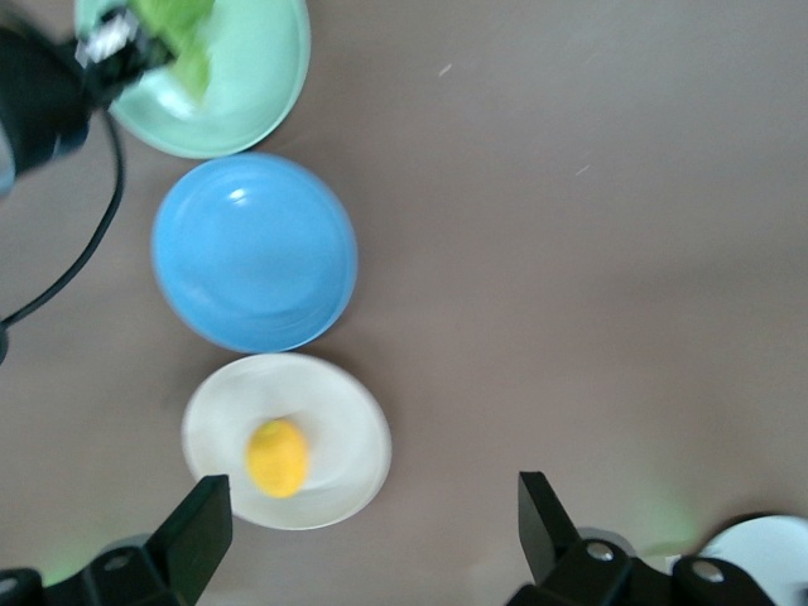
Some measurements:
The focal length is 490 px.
grip width for the yellow lemon - 2.5 inches
the blue plate measured width - 7.9 inches
the blue plate at (254, 243) to the yellow lemon at (275, 448) dist - 8.4 inches
depth reading for the yellow lemon - 19.9 inches
